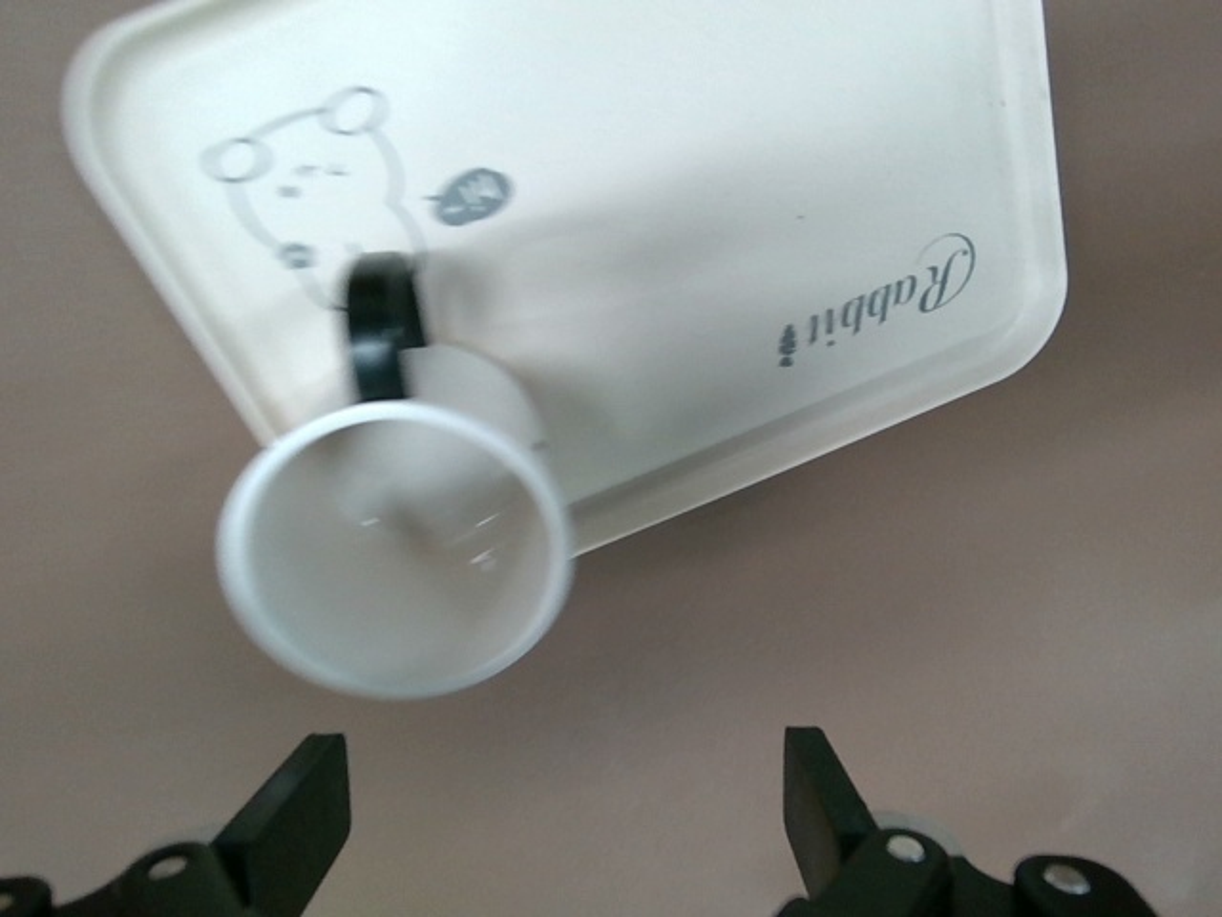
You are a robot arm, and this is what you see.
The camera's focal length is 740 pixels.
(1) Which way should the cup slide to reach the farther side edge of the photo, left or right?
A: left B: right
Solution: B
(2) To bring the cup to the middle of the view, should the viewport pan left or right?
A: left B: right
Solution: A
